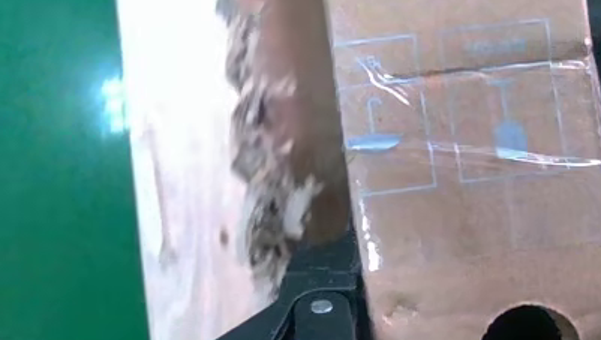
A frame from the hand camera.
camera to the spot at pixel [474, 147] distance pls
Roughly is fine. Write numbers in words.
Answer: Thirteen centimetres.
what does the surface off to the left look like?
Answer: It's a smooth, glossy green surface with a bright light reflection.
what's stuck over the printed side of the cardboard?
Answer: shiny clear tape or plastic
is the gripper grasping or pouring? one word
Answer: Grasping
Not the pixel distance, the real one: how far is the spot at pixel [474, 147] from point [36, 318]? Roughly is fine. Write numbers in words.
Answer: Forty-six centimetres.
